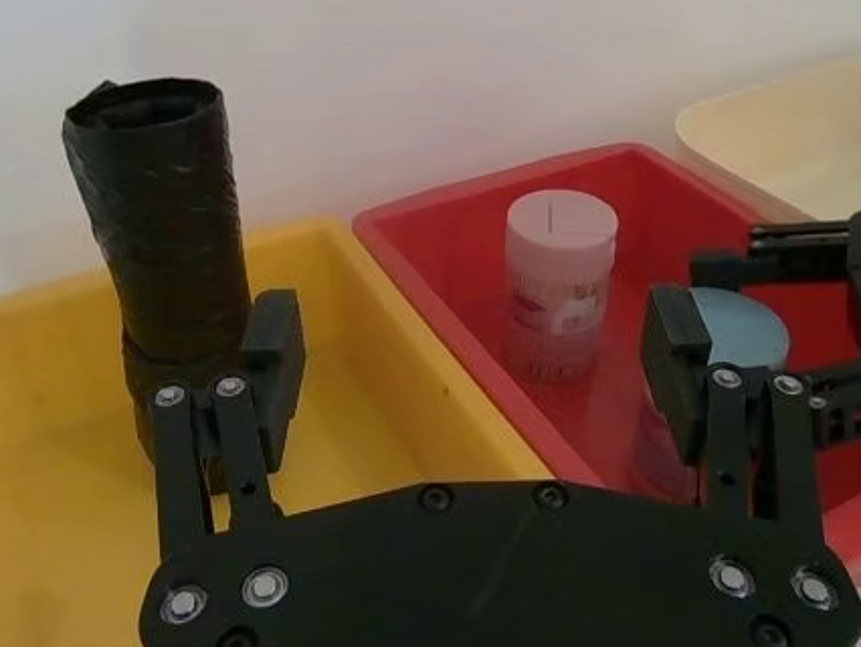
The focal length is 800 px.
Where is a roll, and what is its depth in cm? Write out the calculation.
Position in the image: (160, 217)
Edge pixels: (111, 274), (240, 241)
Size in the image = sqrt((240 - 111)**2 + (274 - 241)**2) = 133 px
True size ~ 4.4 cm
Distance from the camera = focal length * true size / size in the image = 800 * 4.4 / 133 = 26.5 cm
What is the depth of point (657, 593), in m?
0.10
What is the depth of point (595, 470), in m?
0.35
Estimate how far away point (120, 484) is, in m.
0.34
